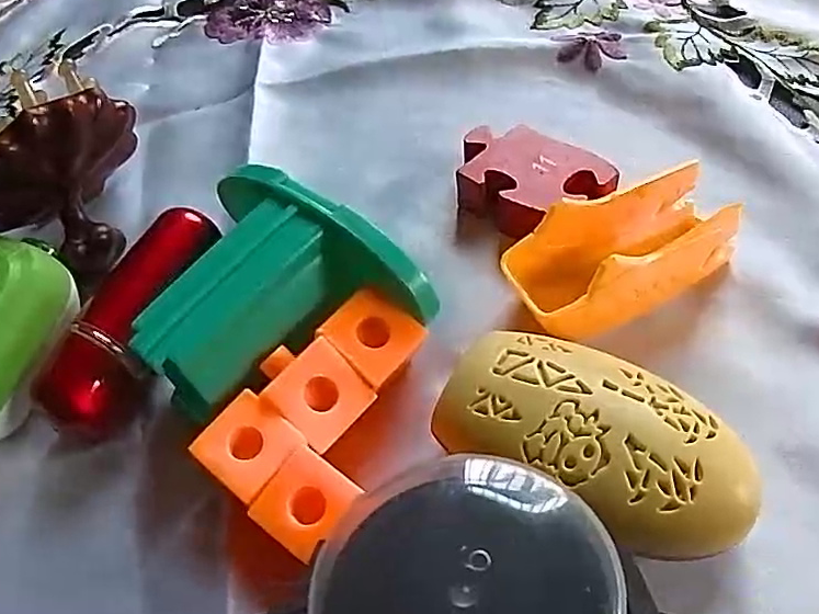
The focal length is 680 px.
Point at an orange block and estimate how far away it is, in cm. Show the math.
Location: (307, 498)
Opposite edges: (275, 539), (332, 466)
Apparent span = √((332 − 275)² + (539 − 466)²) = 93 px
Actual span ≈ 1.9 cm
Depth = focal length × actual span / apparent span = 680 × 1.9 / 93 = 13.9 cm
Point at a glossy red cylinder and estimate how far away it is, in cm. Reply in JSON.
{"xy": [93, 384], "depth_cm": 14.9}
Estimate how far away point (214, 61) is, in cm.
24.5
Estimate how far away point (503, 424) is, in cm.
14.0
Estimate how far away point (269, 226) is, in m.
0.156
